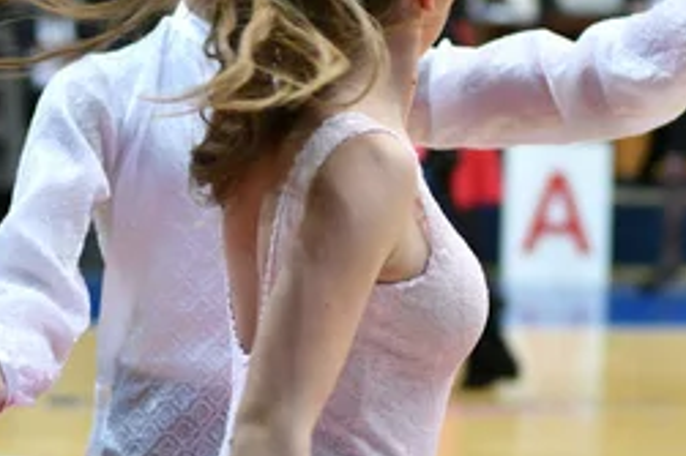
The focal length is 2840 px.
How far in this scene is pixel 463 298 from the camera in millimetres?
2883

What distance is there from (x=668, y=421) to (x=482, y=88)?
5.99 meters

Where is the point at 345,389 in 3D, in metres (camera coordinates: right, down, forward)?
(0.00, 0.16, 2.89)

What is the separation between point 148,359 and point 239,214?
0.96 metres

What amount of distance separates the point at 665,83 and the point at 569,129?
160 mm

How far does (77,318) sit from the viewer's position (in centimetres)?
342

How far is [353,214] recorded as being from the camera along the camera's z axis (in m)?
2.66

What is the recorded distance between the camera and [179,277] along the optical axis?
148 inches

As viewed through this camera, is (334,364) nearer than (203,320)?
Yes

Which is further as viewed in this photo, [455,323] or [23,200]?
[23,200]

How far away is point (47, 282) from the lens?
3.40m

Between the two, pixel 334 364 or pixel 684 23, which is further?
pixel 684 23

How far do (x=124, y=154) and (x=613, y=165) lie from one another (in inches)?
460

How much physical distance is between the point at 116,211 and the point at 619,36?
73cm

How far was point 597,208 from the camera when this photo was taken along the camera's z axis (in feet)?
48.3

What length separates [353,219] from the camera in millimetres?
2658

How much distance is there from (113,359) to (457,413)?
5.83 metres

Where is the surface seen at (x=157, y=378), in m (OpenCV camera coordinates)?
(-0.25, 0.20, 3.75)

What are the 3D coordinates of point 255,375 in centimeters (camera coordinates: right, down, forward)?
(-8, 14, 265)

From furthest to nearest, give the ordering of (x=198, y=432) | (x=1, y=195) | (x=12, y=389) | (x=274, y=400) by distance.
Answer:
(x=1, y=195), (x=198, y=432), (x=12, y=389), (x=274, y=400)

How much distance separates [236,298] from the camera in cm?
287

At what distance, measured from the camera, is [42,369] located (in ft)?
10.6

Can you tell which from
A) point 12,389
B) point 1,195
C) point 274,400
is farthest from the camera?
point 1,195
